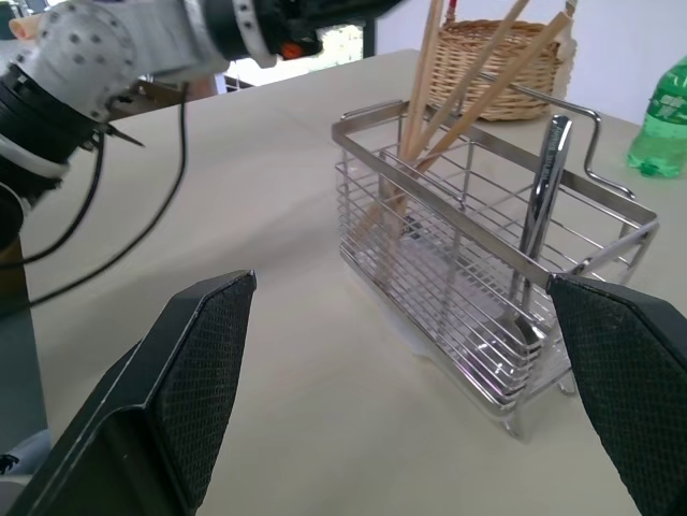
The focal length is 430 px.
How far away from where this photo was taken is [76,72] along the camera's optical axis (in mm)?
251

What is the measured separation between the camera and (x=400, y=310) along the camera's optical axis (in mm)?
345

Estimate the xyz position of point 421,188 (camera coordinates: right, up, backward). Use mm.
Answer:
(48, 40, -245)

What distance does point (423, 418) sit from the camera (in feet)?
0.943

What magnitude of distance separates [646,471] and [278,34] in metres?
0.273

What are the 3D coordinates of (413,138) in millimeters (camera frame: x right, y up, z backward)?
(60, 95, -335)

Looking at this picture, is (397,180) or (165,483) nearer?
(165,483)

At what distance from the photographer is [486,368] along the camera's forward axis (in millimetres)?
267

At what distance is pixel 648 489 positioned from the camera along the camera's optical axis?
0.067 metres

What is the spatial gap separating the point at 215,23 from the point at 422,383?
275mm

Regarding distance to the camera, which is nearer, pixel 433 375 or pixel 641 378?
pixel 641 378

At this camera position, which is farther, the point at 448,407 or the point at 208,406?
the point at 448,407

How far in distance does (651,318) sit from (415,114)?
0.294 meters

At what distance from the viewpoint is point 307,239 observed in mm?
436

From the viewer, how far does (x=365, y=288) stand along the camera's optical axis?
378 millimetres

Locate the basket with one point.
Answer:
(483, 247)

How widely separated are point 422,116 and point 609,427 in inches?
11.94

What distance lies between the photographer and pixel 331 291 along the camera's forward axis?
380mm
